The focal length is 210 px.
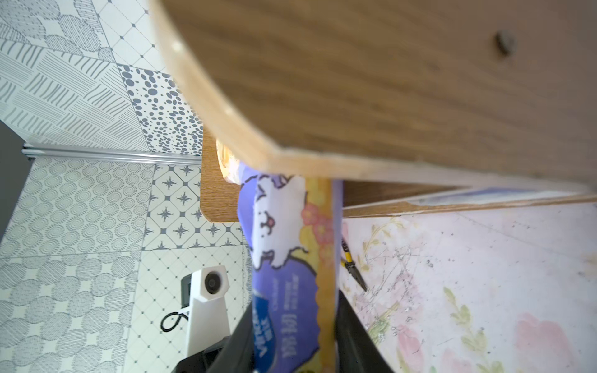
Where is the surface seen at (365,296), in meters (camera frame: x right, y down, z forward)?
(0.183, 0.280, 0.549)

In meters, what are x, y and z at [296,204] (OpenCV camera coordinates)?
(0.000, 0.006, 0.064)

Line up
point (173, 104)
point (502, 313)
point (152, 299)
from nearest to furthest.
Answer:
point (502, 313) → point (173, 104) → point (152, 299)

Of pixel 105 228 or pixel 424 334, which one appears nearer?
pixel 424 334

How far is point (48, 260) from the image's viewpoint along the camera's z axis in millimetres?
614

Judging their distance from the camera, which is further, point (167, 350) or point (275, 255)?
point (167, 350)

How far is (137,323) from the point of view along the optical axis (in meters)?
0.639

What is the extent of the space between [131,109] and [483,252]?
2.875 ft

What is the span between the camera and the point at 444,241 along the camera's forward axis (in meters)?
0.373

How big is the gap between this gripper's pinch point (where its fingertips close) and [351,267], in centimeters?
54.3

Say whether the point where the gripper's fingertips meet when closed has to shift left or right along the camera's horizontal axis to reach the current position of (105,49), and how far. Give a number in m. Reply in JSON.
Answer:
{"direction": "left", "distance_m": 0.413}

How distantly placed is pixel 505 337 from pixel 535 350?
30mm

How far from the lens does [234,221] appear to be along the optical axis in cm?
32.1

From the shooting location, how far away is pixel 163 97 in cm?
58.9

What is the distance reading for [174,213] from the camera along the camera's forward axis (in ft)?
2.590

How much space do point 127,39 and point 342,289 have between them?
2.608 feet

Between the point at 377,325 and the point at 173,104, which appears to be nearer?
the point at 377,325

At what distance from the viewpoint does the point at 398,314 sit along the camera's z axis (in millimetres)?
453

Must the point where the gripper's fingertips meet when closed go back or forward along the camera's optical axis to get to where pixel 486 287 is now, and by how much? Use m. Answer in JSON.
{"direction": "forward", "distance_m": 0.220}

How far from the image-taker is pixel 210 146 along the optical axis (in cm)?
32.6

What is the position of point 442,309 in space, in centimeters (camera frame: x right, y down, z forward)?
(26.2, 21.2, 37.1)

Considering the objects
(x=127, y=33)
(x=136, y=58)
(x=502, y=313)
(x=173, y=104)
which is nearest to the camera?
(x=502, y=313)

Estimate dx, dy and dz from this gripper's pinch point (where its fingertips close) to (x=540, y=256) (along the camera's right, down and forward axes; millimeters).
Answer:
(312, 37, 170)

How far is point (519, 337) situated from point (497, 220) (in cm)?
14.5

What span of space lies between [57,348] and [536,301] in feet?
3.382

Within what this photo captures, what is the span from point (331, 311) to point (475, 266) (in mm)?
385

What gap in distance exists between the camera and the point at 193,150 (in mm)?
840
